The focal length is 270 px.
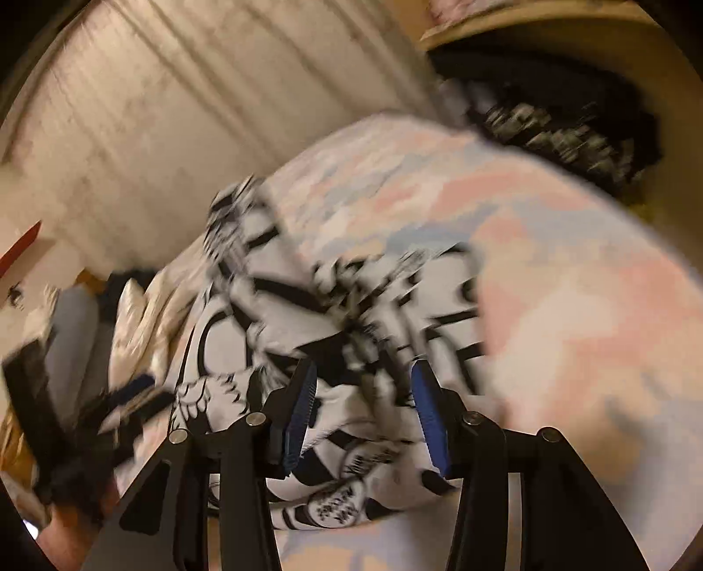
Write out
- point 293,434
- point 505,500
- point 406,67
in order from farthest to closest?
1. point 406,67
2. point 293,434
3. point 505,500

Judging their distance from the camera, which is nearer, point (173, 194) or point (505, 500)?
point (505, 500)

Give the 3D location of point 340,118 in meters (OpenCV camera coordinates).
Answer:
(-0.091, -0.907, 1.168)

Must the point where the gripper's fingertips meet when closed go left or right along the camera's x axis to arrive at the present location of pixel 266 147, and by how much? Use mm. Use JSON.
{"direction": "left", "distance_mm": 475}

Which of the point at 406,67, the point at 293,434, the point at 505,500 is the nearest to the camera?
the point at 505,500

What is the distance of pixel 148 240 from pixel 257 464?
1.834 metres

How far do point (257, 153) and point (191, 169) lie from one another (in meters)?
0.385

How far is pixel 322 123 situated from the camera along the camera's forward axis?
1170mm

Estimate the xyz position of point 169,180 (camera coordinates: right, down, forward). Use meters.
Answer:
(-1.049, -0.642, 1.133)

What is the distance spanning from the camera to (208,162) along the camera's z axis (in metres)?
1.150

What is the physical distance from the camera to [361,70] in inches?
36.07

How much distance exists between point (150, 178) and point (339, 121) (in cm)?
110.6

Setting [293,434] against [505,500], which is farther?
[293,434]

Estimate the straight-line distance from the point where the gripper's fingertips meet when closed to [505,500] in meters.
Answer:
0.095

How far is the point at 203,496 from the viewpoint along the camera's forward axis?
50mm

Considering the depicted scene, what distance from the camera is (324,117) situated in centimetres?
115.2

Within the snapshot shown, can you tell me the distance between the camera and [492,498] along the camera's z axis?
42 millimetres

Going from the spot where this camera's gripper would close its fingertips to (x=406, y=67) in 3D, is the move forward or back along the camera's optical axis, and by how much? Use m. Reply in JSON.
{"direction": "forward", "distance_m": 0.771}

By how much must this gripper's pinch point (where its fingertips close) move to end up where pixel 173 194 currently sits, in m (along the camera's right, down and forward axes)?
(-1.047, -0.608, 1.063)

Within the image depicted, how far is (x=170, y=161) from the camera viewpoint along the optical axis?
107.1cm

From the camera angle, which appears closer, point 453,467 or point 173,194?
point 453,467

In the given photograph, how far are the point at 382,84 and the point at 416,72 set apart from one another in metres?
0.183

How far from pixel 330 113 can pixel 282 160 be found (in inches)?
13.99

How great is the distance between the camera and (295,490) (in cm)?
13.7

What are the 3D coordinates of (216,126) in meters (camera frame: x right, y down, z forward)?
(-0.722, -0.861, 1.040)

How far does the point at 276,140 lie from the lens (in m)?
1.179

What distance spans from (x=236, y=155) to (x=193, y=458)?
1484mm
